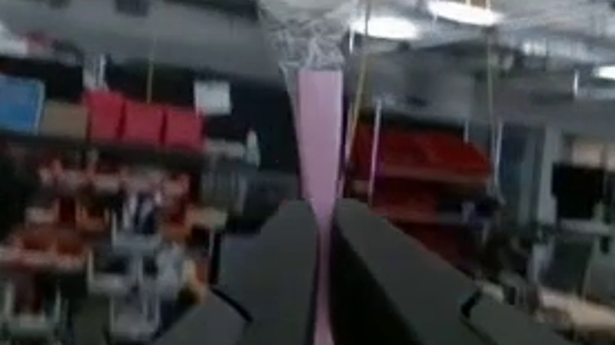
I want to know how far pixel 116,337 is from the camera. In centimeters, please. 224.7
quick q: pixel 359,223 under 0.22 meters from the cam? yes
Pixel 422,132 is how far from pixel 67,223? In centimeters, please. 335.4
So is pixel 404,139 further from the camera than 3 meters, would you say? yes
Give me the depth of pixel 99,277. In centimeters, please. 222.4
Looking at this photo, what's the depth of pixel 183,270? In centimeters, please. 239.5
